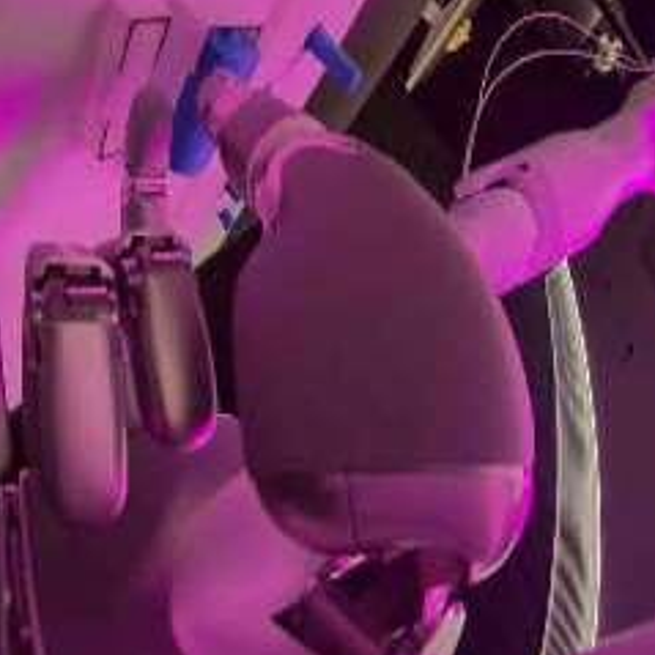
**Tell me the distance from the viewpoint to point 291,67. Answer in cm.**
23.6 cm

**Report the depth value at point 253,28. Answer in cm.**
13.4 cm

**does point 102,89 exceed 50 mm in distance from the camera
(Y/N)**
Y

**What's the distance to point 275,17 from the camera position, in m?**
0.174 m

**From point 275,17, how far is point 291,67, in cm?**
6.2 cm

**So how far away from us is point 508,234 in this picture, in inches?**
13.7 in

